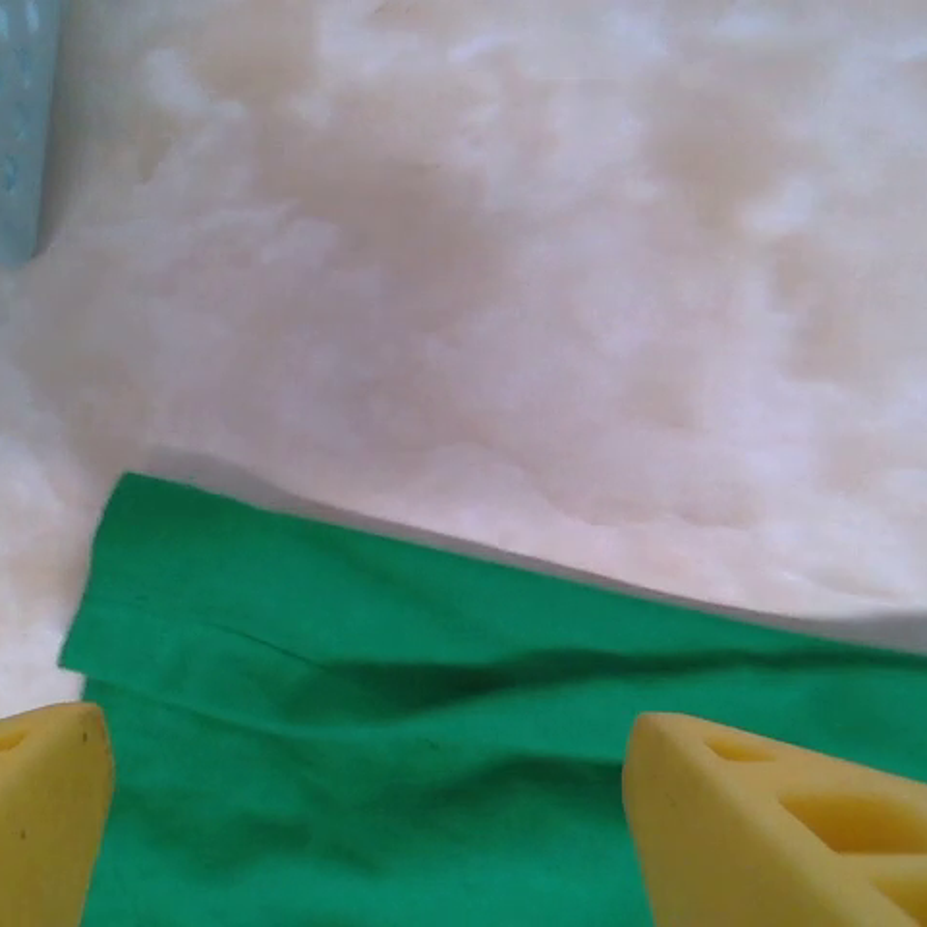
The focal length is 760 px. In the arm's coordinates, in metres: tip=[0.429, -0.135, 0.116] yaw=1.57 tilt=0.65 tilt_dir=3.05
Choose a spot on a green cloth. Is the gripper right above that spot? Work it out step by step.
Green cloth: pixel (371, 729)
Spot straight below the gripper: (340, 682)
Gap right in the image: about 0.007 m
Gap up in the image: about -0.011 m
Image right, in the arm's axes = (cos(yaw), sin(yaw)) = (cos(1.57), sin(1.57)) = (0.001, 1.000)
Image up, in the arm's axes = (-sin(yaw), cos(yaw)) = (-1.000, 0.001)
Move = gap right * image right + gap up * image up = 0.007 * (0.001, 1.000) + (-0.011) * (-1.000, 0.001) = (0.011, 0.007) m
New position = tip + move = (0.429, -0.135) + (0.011, 0.007) = (0.440, -0.128) m
Distance to move = sqrt(0.011^2 + 0.007^2) = 0.013 m
Lined up (within 0.02 m)? 0.013 < 0.02, so yes
